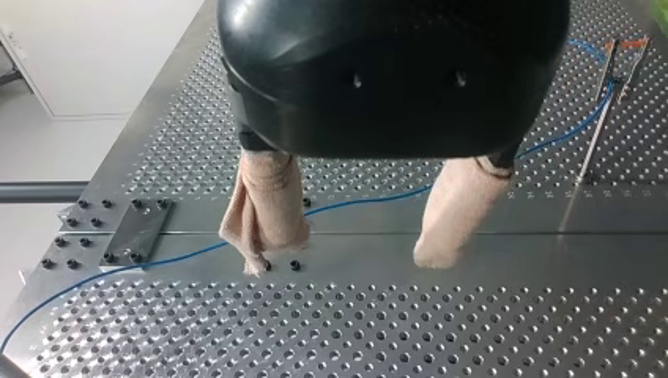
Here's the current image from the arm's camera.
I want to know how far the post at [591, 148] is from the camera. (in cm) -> 50.2 cm.
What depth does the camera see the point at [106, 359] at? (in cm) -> 43.2 cm.
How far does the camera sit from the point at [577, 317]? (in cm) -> 41.7 cm.
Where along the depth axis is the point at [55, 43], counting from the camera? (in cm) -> 165.3 cm.
